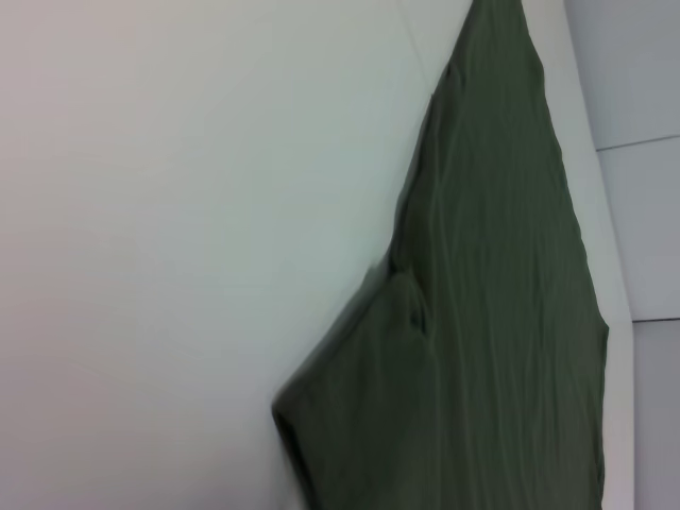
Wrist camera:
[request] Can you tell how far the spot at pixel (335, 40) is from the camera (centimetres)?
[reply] Approx. 26.6 cm
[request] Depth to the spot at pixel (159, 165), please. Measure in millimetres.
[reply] Approx. 167 mm
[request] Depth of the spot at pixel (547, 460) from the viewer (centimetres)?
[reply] Approx. 48.7 cm
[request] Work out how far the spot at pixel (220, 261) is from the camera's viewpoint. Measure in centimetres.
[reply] Approx. 18.4 cm
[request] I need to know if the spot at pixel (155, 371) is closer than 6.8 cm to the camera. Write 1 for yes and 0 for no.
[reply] 0
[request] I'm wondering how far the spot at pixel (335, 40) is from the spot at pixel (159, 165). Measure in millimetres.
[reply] Approx. 127 mm
